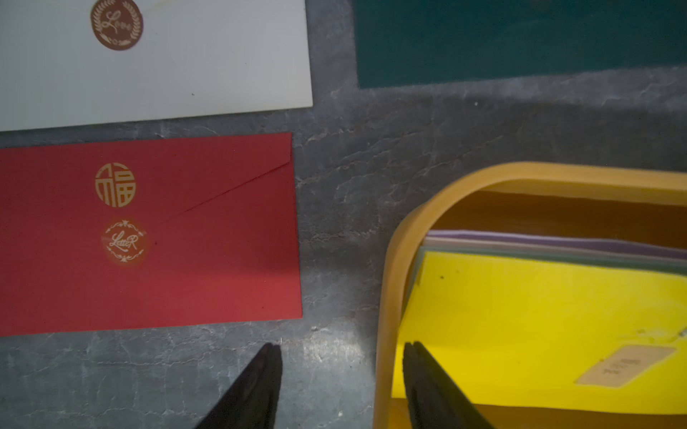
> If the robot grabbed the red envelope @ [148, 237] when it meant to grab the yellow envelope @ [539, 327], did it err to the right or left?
Left
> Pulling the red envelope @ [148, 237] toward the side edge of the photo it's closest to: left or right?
Left
